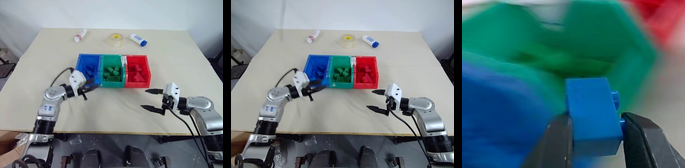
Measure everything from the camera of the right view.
Q1. The spot at (560, 140) or the blue block at (593, 115): which one is nearer the camera?
a) the blue block at (593, 115)
b) the spot at (560, 140)
A1. b

Q2. For the spot at (573, 113) and the spot at (482, 22), which is farther from the camera?
a) the spot at (573, 113)
b) the spot at (482, 22)
A2. b

Q3. Is the spot at (655, 161) less than 4 cm from the camera?
a) No
b) Yes
A3. a

Q4. Give me the direct distance from the spot at (522, 59) to the spot at (631, 142).
a) 9.5 cm
b) 20.8 cm
A4. b

Q5. Is the spot at (522, 59) out past 12 cm from the camera?
a) No
b) Yes
A5. b

